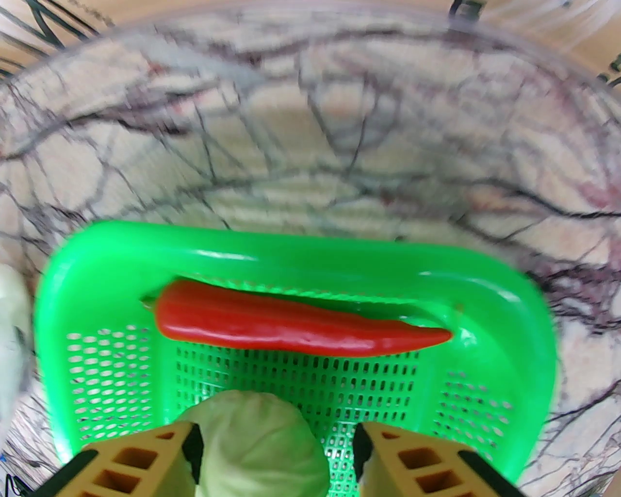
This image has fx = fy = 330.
> If pixels are streamed from the bottom row upward, does the pale green round cabbage arrive before the red chili at pixel [192, 311]?
[A] yes
[B] no
A
> If the red chili at pixel [192, 311] were pushed farther away from the gripper in the camera view, which side of the gripper would it end up on, right or left?
[A] left
[B] right
A
> Before grasping, the arm should get the basket at pixel [115, 378] into the image centre. Should the camera yaw right or left?
[A] right
[B] left
B
